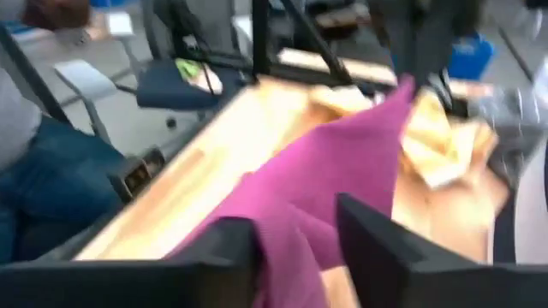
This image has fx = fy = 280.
To be in line with the towel at [325, 171], the fingertips should slide 0.6 inches to the right.
The towel at [325, 171] lies ahead of the gripper tips, along the gripper axis, by 1.4 inches.
